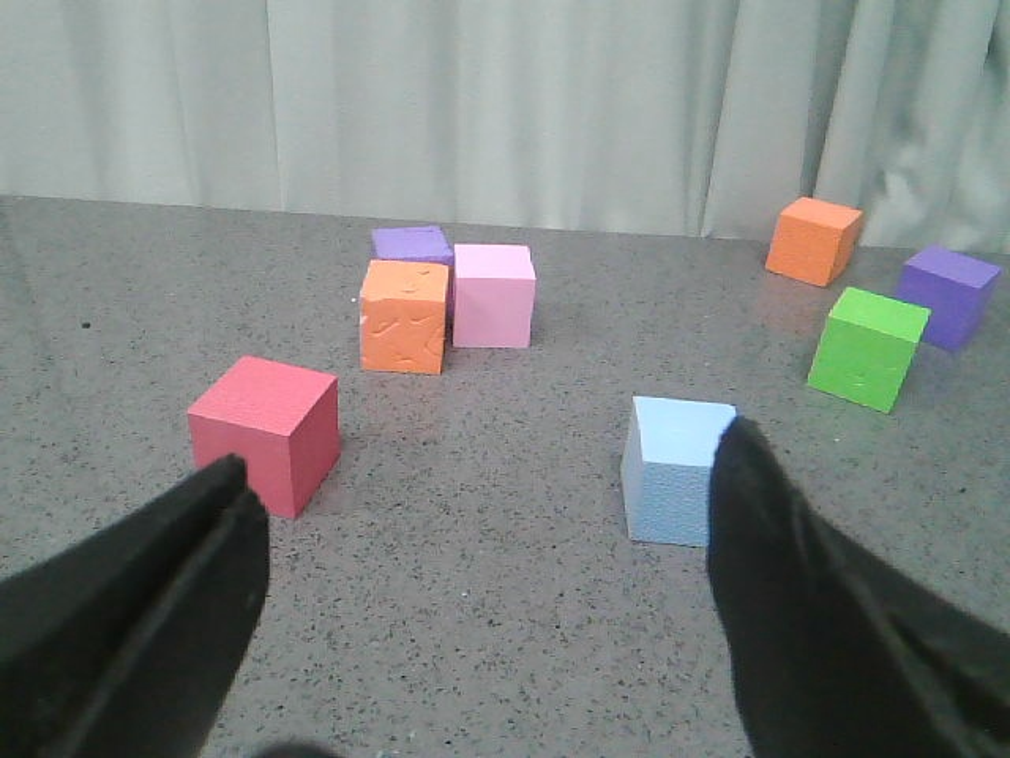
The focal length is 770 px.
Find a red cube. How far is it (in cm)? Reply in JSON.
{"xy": [265, 435], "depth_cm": 40.8}
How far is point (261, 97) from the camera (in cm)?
74.9
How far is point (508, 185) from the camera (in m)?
0.799
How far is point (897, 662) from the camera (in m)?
0.069
